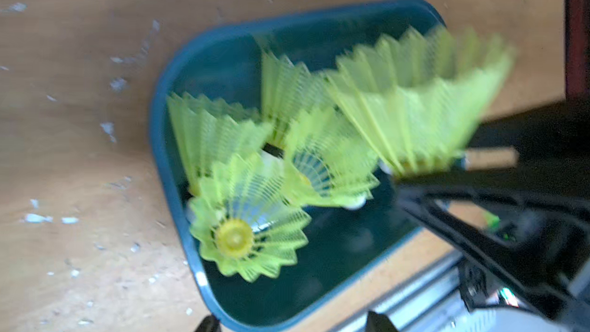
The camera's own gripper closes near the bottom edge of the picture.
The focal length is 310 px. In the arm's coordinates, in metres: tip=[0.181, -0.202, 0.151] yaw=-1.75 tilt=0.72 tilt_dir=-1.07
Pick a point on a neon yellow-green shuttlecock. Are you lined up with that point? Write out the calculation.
Neon yellow-green shuttlecock: at (248, 226)
Going straight down, the gripper lands at: (200, 250)
Offset right in the image ≈ 0.036 m
Offset up in the image ≈ 0.001 m
Image right, in the arm's axes = (cos(yaw), sin(yaw)) = (cos(-1.75), sin(-1.75)) = (-0.178, -0.984)
Image up, in the arm's axes = (-sin(yaw), cos(yaw)) = (0.984, -0.178)
Move = offset right × image right + offset up × image up = 0.036 × (-0.178, -0.984) + 0.001 × (0.984, -0.178) = (-0.005, -0.036) m
New position = tip + move = (0.181, -0.202) + (-0.005, -0.036) = (0.176, -0.238) m
Distance to move = √((-0.005)² + (-0.036)²) = 0.036 m
Lined up (within 0.02 m)? 0.036 ≥ 0.02, so no
